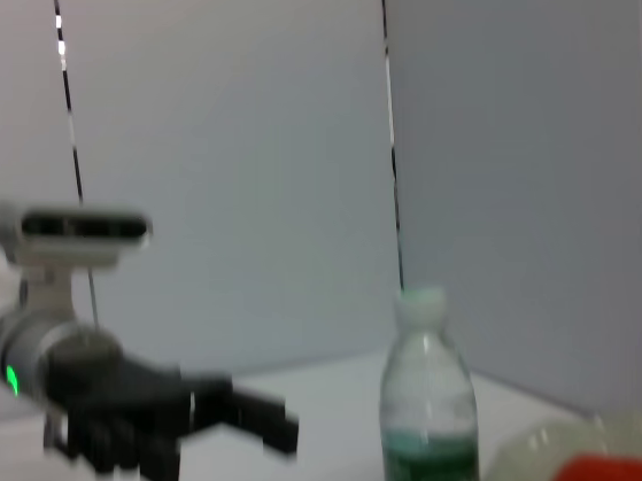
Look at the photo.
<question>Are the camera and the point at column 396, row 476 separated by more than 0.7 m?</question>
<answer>nope</answer>
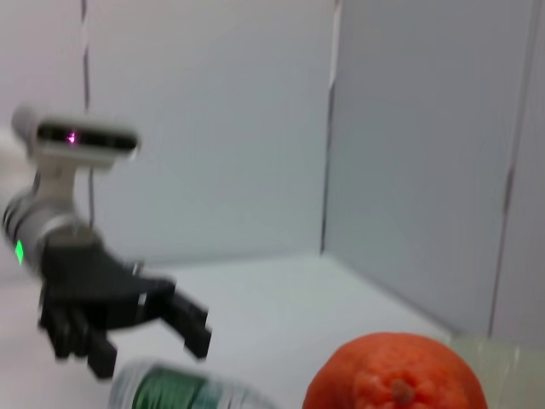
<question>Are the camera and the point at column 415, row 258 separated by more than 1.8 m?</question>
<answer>nope</answer>
